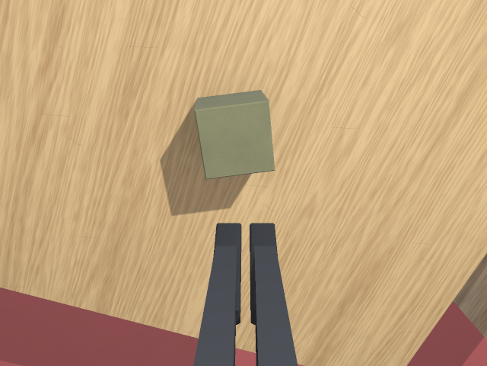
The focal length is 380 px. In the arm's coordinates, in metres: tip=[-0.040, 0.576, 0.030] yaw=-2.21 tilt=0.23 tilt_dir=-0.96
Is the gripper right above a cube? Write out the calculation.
Cube: pixel (234, 134)
Spot straight below the gripper: (233, 148)
Gap right in the image ~ 0.001 m
Gap up in the image ~ 0.008 m
Image right, in the arm's axes = (cos(yaw), sin(yaw)) = (cos(-2.21), sin(-2.21)) = (-0.597, -0.803)
Image up, in the arm's axes = (-sin(yaw), cos(yaw)) = (0.803, -0.597)
Move = gap right * image right + gap up * image up = 0.001 * (-0.597, -0.803) + 0.008 * (0.803, -0.597) = (0.006, -0.006) m
New position = tip + move = (-0.040, 0.576) + (0.006, -0.006) = (-0.034, 0.570) m
Length of the move = sqrt(0.006**2 + (-0.006)**2) = 0.008 m
Lined up (within 0.02 m)? 0.008 < 0.02, so yes
